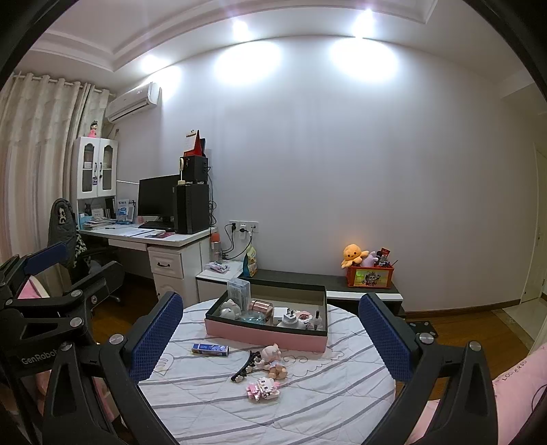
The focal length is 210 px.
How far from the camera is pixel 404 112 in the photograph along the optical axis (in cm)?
121.1

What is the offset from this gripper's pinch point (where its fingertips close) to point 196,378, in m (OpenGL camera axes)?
(-0.133, -0.224, -0.172)

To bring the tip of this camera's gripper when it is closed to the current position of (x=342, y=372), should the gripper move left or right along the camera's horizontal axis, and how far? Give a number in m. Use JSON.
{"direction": "right", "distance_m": 0.137}

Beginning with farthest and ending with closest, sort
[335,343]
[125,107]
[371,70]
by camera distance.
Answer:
[125,107], [371,70], [335,343]

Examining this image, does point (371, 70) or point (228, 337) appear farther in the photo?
point (371, 70)

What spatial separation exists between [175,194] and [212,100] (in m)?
0.924

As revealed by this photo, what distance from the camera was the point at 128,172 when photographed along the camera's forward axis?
1.887m

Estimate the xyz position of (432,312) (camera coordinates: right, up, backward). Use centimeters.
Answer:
(149.6, -71.5, -139.8)

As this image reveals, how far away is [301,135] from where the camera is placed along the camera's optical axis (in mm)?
1447

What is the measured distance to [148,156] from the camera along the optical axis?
1789 mm

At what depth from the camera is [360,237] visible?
1476 mm

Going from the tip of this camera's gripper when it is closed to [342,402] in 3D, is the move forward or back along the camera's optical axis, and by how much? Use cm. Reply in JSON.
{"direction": "forward", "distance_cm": 11.9}

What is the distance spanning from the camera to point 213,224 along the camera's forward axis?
172.0 centimetres

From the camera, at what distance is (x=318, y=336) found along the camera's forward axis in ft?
1.261

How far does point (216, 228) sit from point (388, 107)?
5.671ft

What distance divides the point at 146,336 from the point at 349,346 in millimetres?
445

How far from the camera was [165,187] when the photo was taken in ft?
5.272

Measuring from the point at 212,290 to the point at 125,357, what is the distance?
1.420 m

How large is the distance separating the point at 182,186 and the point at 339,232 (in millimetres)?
1188

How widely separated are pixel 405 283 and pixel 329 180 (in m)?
1.048

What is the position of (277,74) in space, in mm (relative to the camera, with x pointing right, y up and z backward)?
(68, 1328, -1387)

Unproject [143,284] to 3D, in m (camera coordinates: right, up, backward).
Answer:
(-1.440, -0.577, -2.057)

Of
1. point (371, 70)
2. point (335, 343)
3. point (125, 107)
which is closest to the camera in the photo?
point (335, 343)

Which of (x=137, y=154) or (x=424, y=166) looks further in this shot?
(x=137, y=154)

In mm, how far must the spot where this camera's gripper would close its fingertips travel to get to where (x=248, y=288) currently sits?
424

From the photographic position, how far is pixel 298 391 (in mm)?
286

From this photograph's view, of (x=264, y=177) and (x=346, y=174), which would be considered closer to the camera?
(x=346, y=174)
